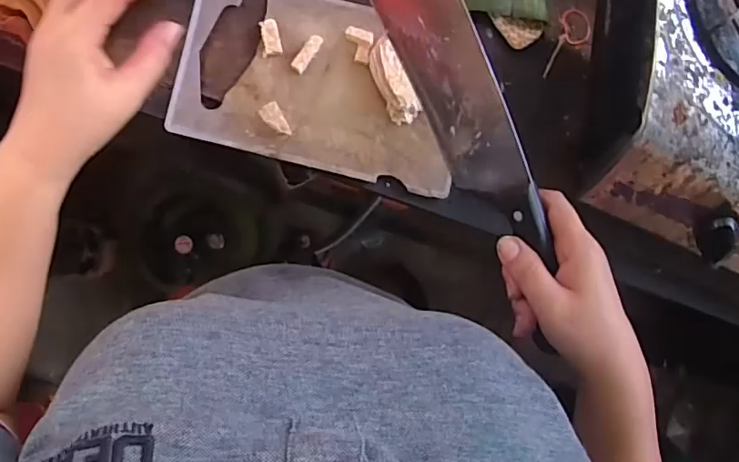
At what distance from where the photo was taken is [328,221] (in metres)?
1.290

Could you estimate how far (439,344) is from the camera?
275mm

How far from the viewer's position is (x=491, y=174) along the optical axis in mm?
361

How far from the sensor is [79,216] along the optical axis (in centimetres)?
125.3

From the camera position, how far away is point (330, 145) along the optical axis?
0.441 metres

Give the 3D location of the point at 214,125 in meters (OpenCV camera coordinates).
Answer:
(-0.122, -0.084, 0.426)

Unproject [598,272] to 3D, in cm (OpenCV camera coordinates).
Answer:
(14.9, 3.0, 33.6)

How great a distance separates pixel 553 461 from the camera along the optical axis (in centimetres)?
25.3

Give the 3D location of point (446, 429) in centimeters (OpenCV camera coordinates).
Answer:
(4.0, 8.9, 24.4)

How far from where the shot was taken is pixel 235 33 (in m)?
0.431

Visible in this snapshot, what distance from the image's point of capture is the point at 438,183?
455 millimetres

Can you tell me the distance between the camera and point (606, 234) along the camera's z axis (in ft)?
1.548
